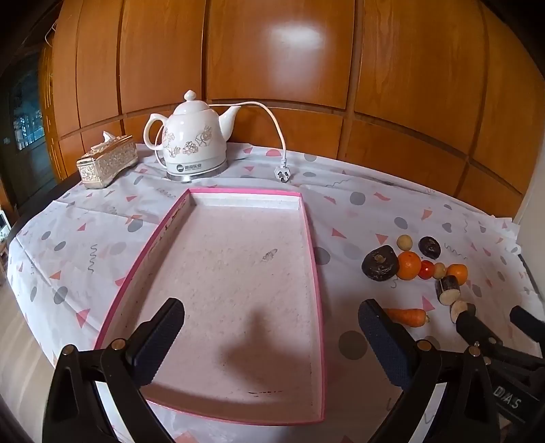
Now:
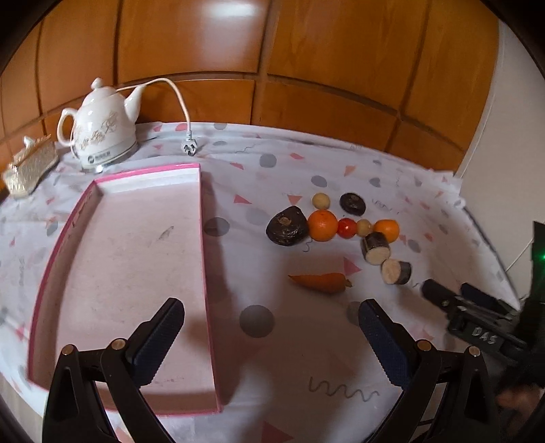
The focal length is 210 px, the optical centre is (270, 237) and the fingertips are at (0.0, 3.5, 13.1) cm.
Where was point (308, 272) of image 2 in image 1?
[395, 307]
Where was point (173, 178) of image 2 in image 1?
[272, 202]
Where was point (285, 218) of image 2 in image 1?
[380, 256]
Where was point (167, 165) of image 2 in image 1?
[266, 189]
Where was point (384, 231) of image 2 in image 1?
[455, 275]
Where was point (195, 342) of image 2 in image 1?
[299, 359]
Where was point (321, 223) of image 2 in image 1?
[408, 263]
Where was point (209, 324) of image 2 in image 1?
[321, 345]
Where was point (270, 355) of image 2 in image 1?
[361, 375]
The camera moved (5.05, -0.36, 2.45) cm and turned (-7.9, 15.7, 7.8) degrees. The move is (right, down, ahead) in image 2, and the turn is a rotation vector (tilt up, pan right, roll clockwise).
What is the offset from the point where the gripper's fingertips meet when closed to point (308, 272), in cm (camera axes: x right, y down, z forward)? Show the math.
In image 1: (395, 307)
Lens distortion: too large to triangulate
Estimated depth: about 21.7 cm
Right of the camera: about 4.1 cm
Down from the camera: about 3.8 cm
From the fingertips = (right, down, depth) - fingertips = (4.1, 3.8, 21.7) - (0.0, 3.5, 13.1) = (4.1, 0.3, 8.6) cm
Between the fingers? no
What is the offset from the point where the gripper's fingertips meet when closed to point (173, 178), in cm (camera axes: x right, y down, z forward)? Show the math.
In image 1: (272, 202)
Lens distortion: too large to triangulate
Estimated depth: about 28.4 cm
Right of the camera: about -14.6 cm
Down from the camera: about -9.0 cm
From the fingertips = (right, down, depth) - fingertips = (-14.6, -9.0, 28.4) - (0.0, 3.5, 13.1) = (-14.6, -12.5, 15.3) cm
Between the fingers? no
